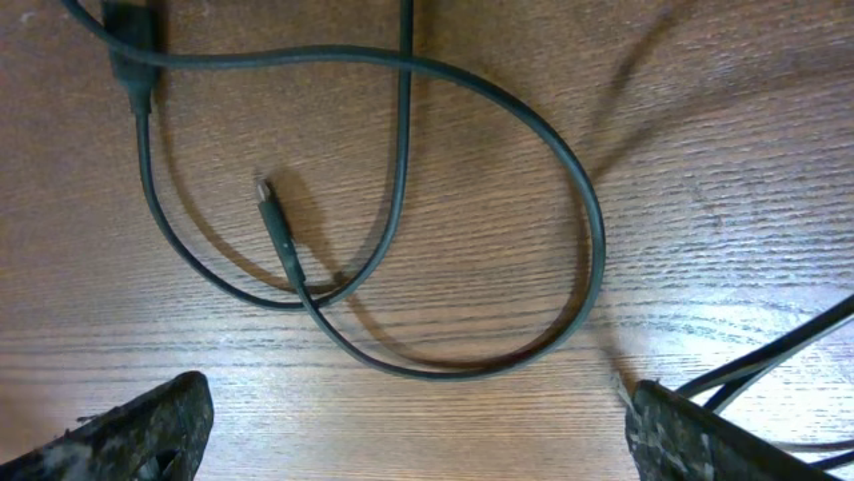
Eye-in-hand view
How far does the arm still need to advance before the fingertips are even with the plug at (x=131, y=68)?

approx. 9.4 centimetres

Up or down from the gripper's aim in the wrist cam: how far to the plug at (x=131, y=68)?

up by 6.3 centimetres

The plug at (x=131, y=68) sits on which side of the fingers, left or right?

left

